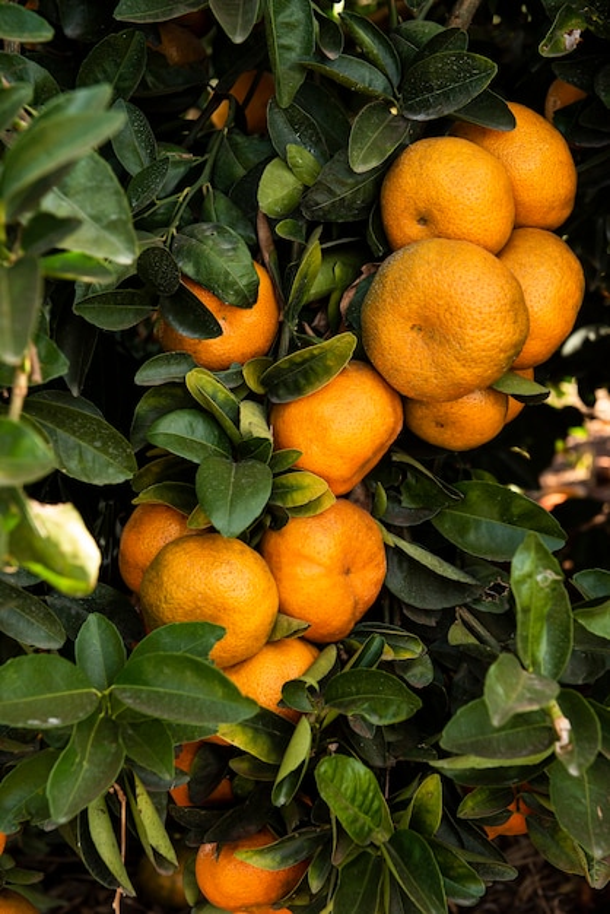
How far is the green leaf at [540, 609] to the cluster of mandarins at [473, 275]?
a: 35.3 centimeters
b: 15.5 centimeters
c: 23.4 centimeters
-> b
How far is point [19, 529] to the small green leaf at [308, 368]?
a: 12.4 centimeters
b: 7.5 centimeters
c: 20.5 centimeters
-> c
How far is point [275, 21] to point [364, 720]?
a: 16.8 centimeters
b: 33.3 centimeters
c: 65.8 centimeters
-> b
